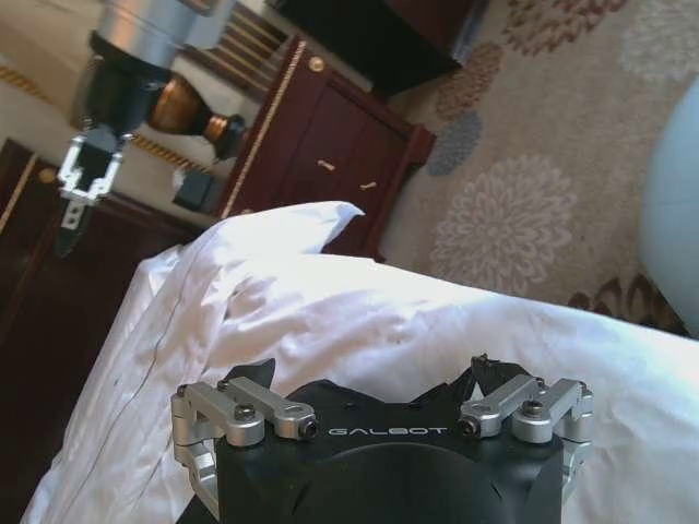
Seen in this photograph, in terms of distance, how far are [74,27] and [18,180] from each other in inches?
22.09

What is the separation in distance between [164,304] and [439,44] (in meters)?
1.304

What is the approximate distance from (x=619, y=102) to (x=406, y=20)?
80.2cm

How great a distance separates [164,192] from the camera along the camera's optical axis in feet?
5.367

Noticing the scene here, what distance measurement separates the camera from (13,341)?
1473mm

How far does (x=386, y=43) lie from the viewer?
1639mm

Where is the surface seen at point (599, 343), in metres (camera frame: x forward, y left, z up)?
(0.269, -0.155, -0.047)

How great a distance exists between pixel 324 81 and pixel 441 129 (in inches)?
18.30

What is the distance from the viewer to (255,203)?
1.292 meters

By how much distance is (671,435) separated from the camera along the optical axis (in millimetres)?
199

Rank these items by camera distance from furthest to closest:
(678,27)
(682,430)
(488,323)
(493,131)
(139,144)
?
(139,144), (493,131), (678,27), (488,323), (682,430)

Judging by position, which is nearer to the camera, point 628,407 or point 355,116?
point 628,407

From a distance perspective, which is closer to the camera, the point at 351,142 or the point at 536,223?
the point at 536,223

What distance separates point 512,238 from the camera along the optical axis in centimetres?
109.3

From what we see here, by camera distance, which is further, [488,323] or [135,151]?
[135,151]

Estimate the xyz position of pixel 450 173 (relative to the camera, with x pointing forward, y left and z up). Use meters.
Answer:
(1.408, -0.320, 0.312)

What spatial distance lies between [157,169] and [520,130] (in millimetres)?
1279

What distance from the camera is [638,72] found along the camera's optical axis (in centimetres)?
97.4

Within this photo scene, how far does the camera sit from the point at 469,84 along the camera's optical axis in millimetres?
1516

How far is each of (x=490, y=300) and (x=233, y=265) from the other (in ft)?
1.543

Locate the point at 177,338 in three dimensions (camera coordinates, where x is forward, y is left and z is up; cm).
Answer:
(77.7, 31.7, -12.8)

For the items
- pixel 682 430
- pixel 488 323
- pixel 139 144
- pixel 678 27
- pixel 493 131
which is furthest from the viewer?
pixel 139 144

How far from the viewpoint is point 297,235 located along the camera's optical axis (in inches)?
28.75
